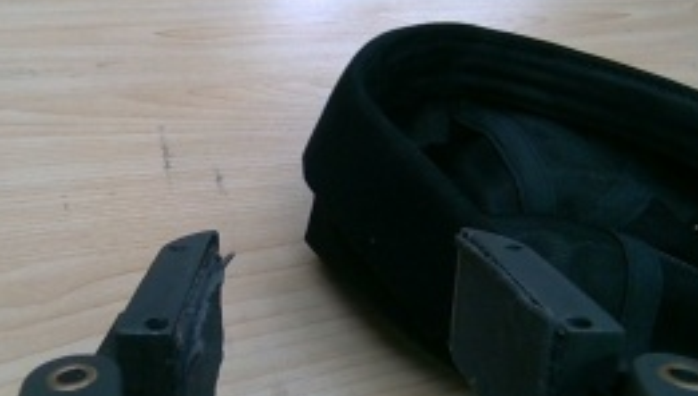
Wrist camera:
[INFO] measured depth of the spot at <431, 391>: 19.7 centimeters.
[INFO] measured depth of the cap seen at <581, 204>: 23.6 centimeters.
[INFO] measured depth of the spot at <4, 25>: 29.8 centimeters.
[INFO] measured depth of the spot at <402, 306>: 17.6 centimeters.
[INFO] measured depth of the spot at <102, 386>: 6.1 centimeters.
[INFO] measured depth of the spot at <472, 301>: 9.7 centimeters.
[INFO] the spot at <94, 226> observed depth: 21.6 centimeters.
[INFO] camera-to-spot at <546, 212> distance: 22.9 centimeters.
